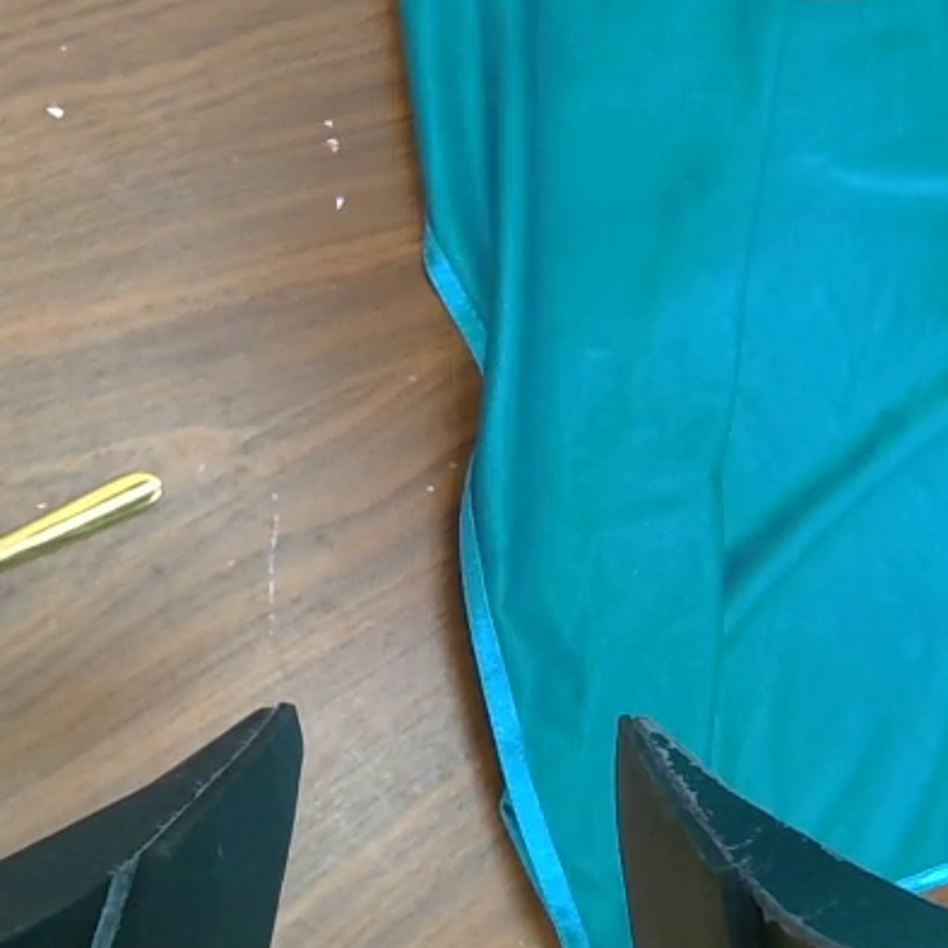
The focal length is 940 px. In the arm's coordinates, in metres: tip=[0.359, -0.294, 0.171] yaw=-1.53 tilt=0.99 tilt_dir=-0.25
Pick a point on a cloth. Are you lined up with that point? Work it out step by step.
Cloth: pixel (761, 239)
Where the gripper would land if lowered straight down: (265, 697)
Gap right in the picture ~ 0.196 m
Gap up in the picture ~ 0.185 m
Picture right, in the arm's axes = (cos(yaw), sin(yaw)) = (cos(-1.53), sin(-1.53)) = (0.041, -0.999)
Picture up, in the arm's axes = (-sin(yaw), cos(yaw)) = (0.999, 0.041)
Move = gap right * picture right + gap up * picture up = 0.196 * (0.041, -0.999) + 0.185 * (0.999, 0.041) = (0.193, -0.188) m
Target = tip + move = (0.359, -0.294) + (0.193, -0.188) = (0.552, -0.482) m
Length of the move = sqrt(0.193**2 + (-0.188)**2) = 0.269 m
Lined up (within 0.02 m)? 0.269 >= 0.02, so no
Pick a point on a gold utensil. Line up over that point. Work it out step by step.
Gold utensil: pixel (131, 496)
Where the gripper would land if lowered straight down: (265, 697)
Gap right in the picture ~ -0.041 m
Gap up in the picture ~ 0.060 m
Picture right, in the arm's axes = (cos(yaw), sin(yaw)) = (cos(-1.53), sin(-1.53)) = (0.041, -0.999)
Picture up, in the arm's axes = (-sin(yaw), cos(yaw)) = (0.999, 0.041)
Move = gap right * picture right + gap up * picture up = -0.041 * (0.041, -0.999) + 0.060 * (0.999, 0.041) = (0.058, 0.043) m
Target = tip + move = (0.359, -0.294) + (0.058, 0.043) = (0.417, -0.251) m
Length of the move = sqrt(0.058**2 + 0.043**2) = 0.072 m
Lined up already (within 0.02 m)? 0.072 >= 0.02, so no
